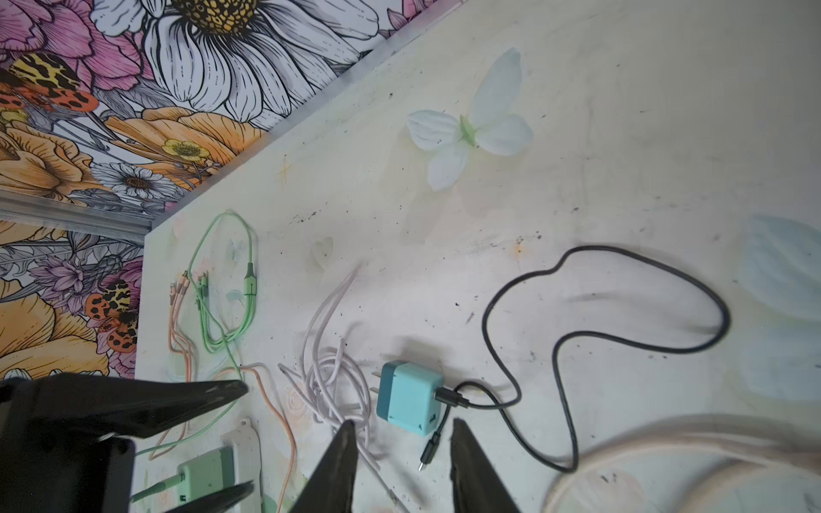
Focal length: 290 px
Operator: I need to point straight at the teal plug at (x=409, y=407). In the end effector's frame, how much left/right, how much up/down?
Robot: Right: 7 mm; down: 95 mm.
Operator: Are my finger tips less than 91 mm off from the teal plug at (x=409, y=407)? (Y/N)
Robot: N.
